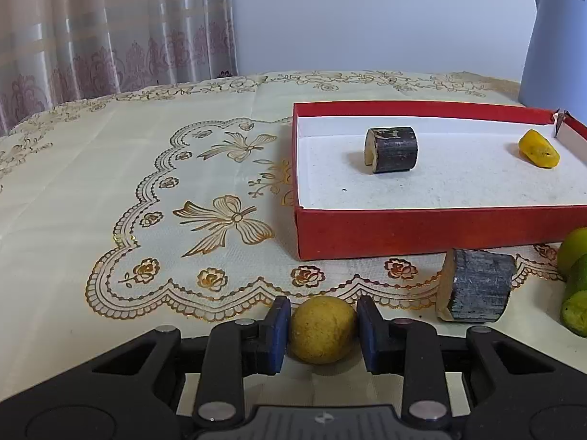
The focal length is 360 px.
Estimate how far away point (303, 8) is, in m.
1.099
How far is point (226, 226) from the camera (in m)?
0.233
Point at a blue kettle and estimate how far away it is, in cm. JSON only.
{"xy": [570, 56], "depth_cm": 40.0}
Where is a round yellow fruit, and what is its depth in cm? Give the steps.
Pixel: (324, 325)
Edge pixels: (322, 364), (324, 296)
Size in pixels = √((324 - 322)² + (364 - 296)²) = 68 px
True size ≈ 2.7 cm
Depth = focal length · true size / size in pixels = 360 · 2.7 / 68 = 14.3 cm
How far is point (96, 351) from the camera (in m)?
0.146
